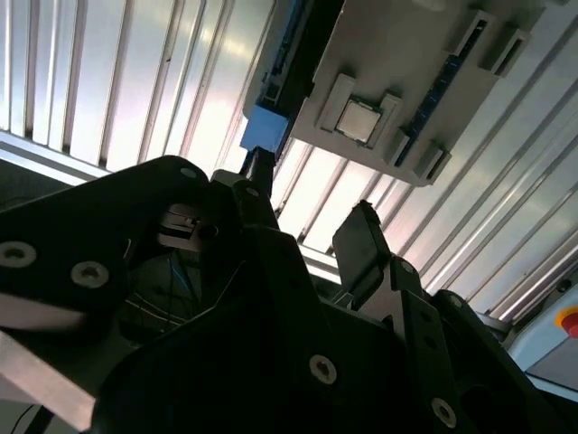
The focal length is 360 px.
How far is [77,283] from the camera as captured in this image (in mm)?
64

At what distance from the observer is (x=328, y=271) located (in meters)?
0.453

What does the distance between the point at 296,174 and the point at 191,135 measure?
0.383 ft

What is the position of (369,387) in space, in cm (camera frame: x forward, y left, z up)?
(7.5, -1.7, -3.7)

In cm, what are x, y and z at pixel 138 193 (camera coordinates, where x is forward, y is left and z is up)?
(9.1, 3.8, 0.5)

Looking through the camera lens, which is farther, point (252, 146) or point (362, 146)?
point (362, 146)

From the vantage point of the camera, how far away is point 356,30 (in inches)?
12.03

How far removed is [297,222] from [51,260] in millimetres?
359

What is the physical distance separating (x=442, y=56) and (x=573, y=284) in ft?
1.017

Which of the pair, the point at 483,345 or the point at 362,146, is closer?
the point at 483,345

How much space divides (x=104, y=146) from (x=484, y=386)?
0.401 metres

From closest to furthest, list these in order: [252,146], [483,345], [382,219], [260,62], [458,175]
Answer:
1. [483,345]
2. [252,146]
3. [260,62]
4. [458,175]
5. [382,219]

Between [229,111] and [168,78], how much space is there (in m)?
0.065

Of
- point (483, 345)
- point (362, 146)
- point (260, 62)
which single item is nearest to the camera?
point (483, 345)

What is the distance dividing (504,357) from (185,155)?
348 mm

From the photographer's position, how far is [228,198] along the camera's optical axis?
0.114 metres

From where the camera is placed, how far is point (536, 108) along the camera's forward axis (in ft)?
1.114

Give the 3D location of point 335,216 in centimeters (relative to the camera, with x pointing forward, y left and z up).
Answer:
(41.3, -5.5, -0.2)

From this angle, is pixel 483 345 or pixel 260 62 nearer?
pixel 483 345

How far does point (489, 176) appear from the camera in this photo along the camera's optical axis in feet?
1.239

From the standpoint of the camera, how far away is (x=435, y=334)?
9.1cm

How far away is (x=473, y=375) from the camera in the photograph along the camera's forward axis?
0.100 m

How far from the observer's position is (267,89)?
19.3 centimetres
